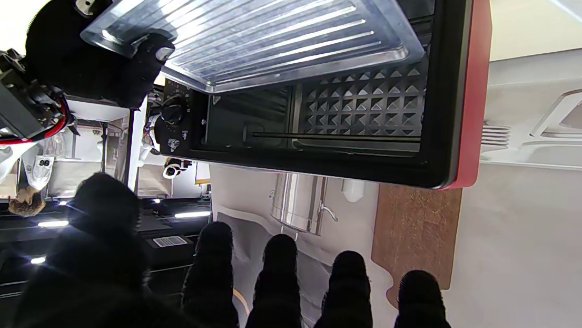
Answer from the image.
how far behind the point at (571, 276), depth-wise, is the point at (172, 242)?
Roughly 365.3cm farther from the camera.

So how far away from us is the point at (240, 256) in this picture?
It's about 100.3cm away.

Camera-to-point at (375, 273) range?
About 58.2cm from the camera.

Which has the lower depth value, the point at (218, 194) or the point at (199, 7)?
The point at (199, 7), by the look of it.

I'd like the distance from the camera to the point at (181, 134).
Estimated at 33.1cm.

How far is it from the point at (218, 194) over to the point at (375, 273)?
That's roughly 72.5cm.

